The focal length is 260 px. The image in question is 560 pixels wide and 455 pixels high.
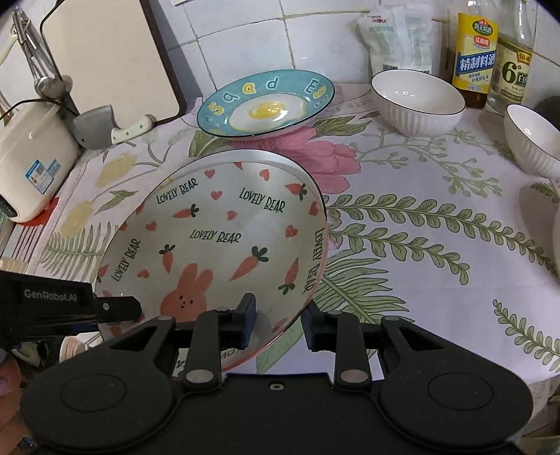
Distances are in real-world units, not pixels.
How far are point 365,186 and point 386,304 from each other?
12.3 cm

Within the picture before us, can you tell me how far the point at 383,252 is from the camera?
0.688ft

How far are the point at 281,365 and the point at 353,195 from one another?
0.557 ft

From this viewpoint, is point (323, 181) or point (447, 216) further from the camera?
point (323, 181)

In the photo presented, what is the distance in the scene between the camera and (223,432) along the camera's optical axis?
41 mm

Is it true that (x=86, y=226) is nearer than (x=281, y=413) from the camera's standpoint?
No

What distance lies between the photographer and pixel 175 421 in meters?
0.042

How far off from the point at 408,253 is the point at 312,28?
1.187ft

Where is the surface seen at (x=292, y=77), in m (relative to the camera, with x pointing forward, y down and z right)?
(0.365, -0.273, 0.025)

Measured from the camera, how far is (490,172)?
8.88 inches

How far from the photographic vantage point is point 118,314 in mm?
144

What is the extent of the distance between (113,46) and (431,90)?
51.4 cm

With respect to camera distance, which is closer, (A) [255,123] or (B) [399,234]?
(B) [399,234]

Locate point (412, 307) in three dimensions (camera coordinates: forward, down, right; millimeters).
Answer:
(181, 50, 106)

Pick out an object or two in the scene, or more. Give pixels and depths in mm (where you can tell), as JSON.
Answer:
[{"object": "rabbit plate", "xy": [224, 237], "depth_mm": 208}, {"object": "white plate", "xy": [245, 155], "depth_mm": 214}, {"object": "rice cooker", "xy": [31, 168]}, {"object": "blue fried-egg plate", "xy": [265, 105], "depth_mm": 365}]

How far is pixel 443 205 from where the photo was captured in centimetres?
21.9

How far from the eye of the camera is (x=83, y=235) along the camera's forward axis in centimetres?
31.9

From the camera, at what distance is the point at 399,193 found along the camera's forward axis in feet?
0.777
